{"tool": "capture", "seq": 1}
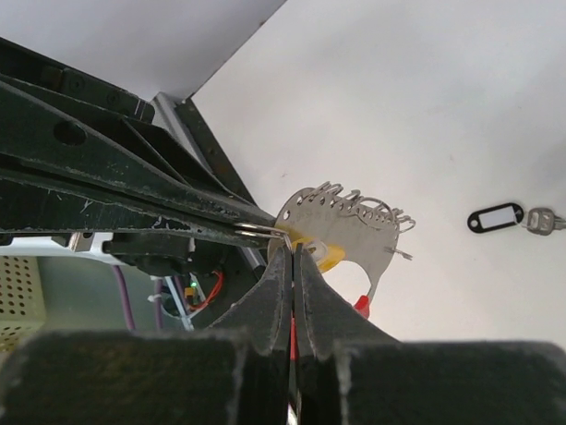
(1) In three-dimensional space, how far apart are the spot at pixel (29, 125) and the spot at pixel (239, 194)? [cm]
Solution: The distance is about 40 centimetres.
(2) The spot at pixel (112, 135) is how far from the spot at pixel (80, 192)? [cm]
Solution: The distance is about 4 centimetres.
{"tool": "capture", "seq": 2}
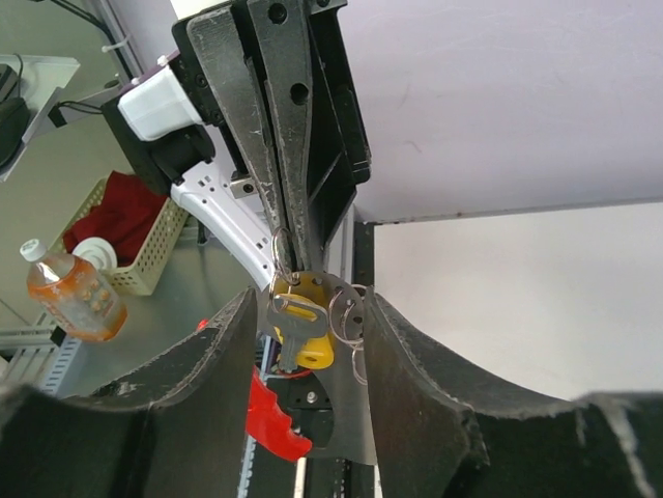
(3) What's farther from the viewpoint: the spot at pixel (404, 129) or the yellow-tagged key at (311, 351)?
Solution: The spot at pixel (404, 129) is deeper.
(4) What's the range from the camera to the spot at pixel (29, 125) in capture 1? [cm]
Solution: It's roughly 12 centimetres from the lens.
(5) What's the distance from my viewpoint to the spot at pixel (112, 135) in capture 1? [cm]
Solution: 17 centimetres or so.
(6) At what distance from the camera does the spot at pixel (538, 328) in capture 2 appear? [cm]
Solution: Approximately 63 centimetres.
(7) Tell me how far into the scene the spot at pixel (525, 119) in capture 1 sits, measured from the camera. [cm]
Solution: 37 centimetres or so.
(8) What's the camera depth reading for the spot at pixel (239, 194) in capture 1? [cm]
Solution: 53 centimetres.
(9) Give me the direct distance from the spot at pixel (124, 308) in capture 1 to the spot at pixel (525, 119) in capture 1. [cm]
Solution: It comes to 53 centimetres.
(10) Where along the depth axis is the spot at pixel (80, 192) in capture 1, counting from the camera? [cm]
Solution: About 13 centimetres from the camera.
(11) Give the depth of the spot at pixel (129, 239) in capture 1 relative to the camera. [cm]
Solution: The depth is 38 centimetres.
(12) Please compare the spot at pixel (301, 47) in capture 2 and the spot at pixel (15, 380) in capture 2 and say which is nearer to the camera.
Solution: I'd say the spot at pixel (301, 47) in capture 2.
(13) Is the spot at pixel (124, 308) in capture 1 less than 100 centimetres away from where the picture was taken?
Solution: Yes
